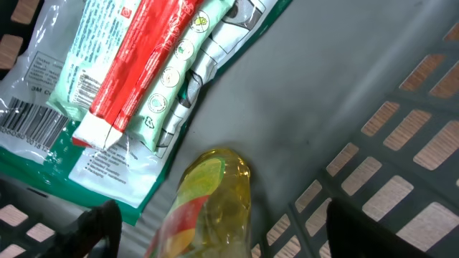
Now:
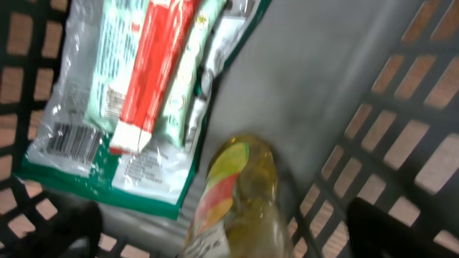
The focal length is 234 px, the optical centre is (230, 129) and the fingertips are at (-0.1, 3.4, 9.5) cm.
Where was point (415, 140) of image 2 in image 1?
[397, 198]
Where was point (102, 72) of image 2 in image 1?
[78, 54]
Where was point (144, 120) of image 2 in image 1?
[117, 117]
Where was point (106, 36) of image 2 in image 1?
[91, 15]
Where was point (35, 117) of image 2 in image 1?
out of view
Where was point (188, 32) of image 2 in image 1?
[184, 31]
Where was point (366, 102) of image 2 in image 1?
[352, 143]
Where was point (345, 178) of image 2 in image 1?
[318, 217]
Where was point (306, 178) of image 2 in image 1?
[279, 205]
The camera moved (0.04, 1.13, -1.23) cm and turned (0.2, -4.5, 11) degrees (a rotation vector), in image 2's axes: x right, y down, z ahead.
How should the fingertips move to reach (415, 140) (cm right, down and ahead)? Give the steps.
Match in image 1: (397, 198)
Lens distortion: small
Without the rotation = (397, 198) rotated by (-0.2, 4.5, -11) degrees = (438, 166)
Shift in y = 166 - 140 = 26 px
Pixels from centre = 166 - 129 = 37 px
Depth = (focal length * move down - pixels from centre * move ahead) / shift = (234 * 1.13 - 37 * (-1.23)) / 26 = (264.42 - (-45.51)) / 26 = 309.93 / 26 = 11.9 cm
Right of the camera ≈ 9.6 cm
Down from the camera ≈ 0.6 cm
From the fingertips = (right, down, depth) - fingertips = (9.6, 0.6, 11.9) - (-0.1, 3.4, 9.5) = (9.7, -2.8, 2.4) cm
Between the fingers? no
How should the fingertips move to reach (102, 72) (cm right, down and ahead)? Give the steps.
Match in image 1: (78, 54)
Lens distortion: small
Without the rotation = (78, 54) rotated by (-0.2, 4.5, -11) degrees = (92, 86)
Shift in y = 86 - 72 = 14 px
Pixels from centre = 86 - 129 = -43 px
Depth = (focal length * move down - pixels from centre * move ahead) / shift = (234 * 1.13 - (-43) * (-1.23)) / 14 = (264.42 - 52.89) / 14 = 211.53 / 14 = 15.1 cm
Right of the camera = (x - centre x) * depth / focal length = (102 - 230) * 15.1 / 234 = -8.3 cm
Down from the camera = (y - centre y) * depth / focal length = (72 - 129) * 15.1 / 234 = -3.7 cm
From the fingertips = (right, down, depth) - fingertips = (-8.3, -3.7, 15.1) - (-0.1, 3.4, 9.5) = (-8.2, -7.1, 5.6) cm
Between the fingers? no
